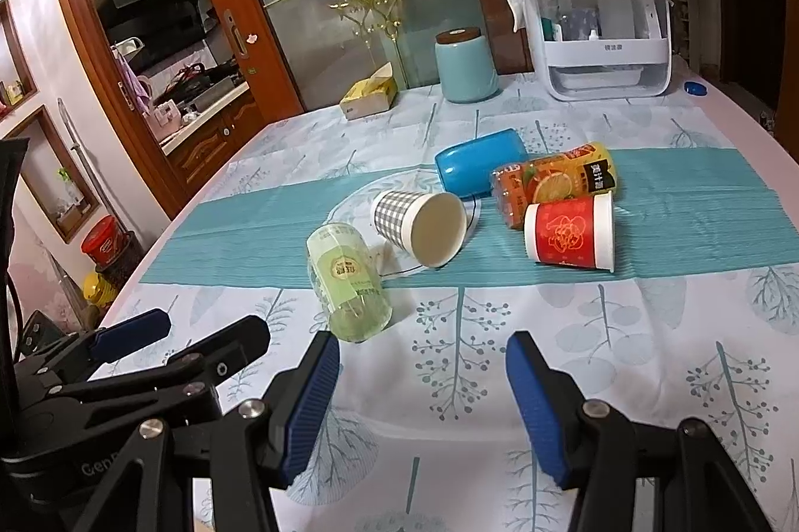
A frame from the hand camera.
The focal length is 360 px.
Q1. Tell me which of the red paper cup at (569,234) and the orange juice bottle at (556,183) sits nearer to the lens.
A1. the red paper cup

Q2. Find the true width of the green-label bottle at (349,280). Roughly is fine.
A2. 6 centimetres

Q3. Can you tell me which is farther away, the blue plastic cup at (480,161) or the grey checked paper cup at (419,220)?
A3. the blue plastic cup

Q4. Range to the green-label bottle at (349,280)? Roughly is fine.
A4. 29 centimetres

